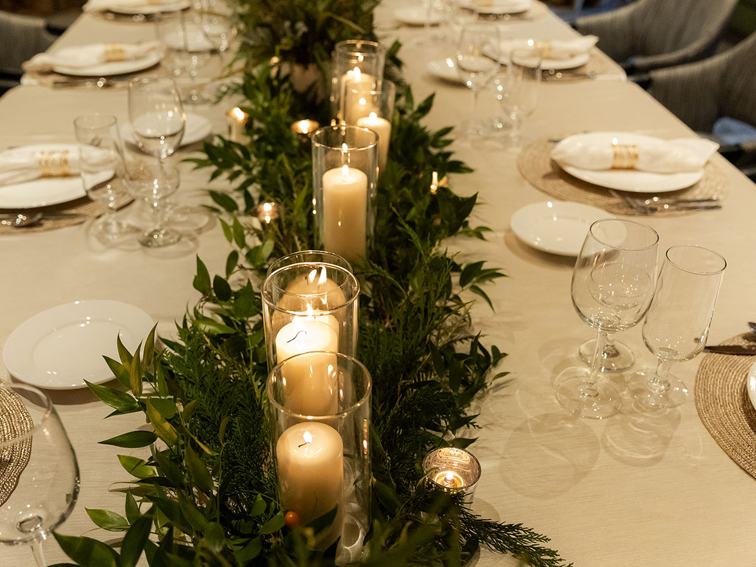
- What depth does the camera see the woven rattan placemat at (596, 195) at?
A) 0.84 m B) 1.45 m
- B
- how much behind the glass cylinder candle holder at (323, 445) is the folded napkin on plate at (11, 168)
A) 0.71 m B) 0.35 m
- A
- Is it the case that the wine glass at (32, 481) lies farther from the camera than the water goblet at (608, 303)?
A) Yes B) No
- B
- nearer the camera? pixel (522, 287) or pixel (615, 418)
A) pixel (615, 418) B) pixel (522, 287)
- A
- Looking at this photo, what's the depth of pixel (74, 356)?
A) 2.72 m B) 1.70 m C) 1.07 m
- C
